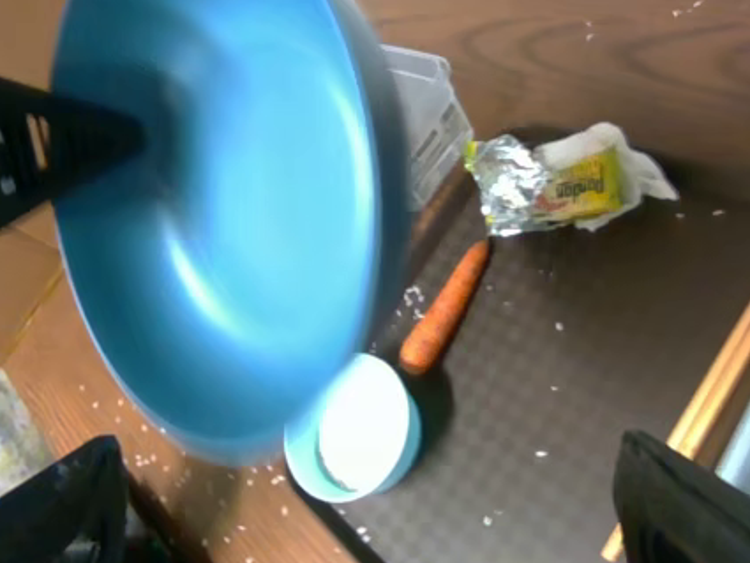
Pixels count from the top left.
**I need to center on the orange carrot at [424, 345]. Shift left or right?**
right

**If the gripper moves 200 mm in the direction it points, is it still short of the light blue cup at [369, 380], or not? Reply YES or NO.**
YES

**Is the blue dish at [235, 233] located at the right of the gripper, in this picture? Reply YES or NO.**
NO

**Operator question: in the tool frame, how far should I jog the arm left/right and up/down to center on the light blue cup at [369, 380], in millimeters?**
left by 9 mm, then down by 220 mm

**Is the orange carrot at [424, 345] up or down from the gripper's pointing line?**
down

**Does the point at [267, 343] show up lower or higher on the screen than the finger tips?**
higher

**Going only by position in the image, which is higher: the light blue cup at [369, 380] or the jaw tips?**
the light blue cup at [369, 380]

